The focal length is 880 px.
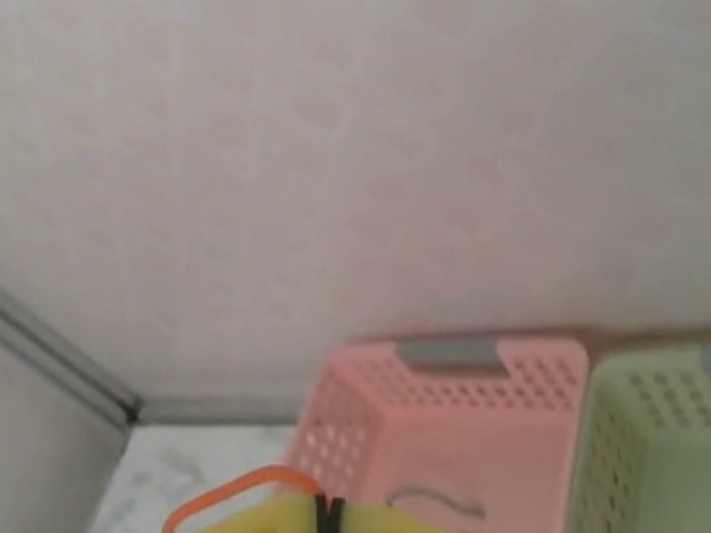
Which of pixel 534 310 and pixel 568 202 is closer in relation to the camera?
pixel 568 202

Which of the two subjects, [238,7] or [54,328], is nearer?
[238,7]

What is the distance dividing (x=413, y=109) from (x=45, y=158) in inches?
10.68

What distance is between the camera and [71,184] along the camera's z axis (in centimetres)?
59.4

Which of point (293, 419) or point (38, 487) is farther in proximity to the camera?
point (38, 487)

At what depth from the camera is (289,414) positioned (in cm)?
77.1

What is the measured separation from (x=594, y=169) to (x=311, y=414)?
29.2 cm

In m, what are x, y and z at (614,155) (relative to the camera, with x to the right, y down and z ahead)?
(0.127, -0.055, 0.433)

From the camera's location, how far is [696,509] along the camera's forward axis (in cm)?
53.3

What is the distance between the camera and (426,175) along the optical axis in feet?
1.585

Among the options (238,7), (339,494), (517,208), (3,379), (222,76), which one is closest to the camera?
(238,7)

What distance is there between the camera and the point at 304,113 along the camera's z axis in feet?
1.522

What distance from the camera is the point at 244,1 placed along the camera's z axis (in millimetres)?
406

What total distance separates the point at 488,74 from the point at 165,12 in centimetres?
16.2

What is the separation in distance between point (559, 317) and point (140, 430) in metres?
0.466

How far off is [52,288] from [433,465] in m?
0.360

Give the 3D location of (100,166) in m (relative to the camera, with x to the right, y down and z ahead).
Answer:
(-0.167, -0.066, 0.564)

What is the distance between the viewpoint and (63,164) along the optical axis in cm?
57.5

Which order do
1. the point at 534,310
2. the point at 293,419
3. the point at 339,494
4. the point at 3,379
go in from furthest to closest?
the point at 3,379
the point at 293,419
the point at 339,494
the point at 534,310

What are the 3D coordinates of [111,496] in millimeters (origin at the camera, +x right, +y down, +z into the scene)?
(-230, 217, 829)

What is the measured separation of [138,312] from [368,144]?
0.351 m

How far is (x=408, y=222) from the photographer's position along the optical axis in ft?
1.720

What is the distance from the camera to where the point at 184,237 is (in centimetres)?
61.2
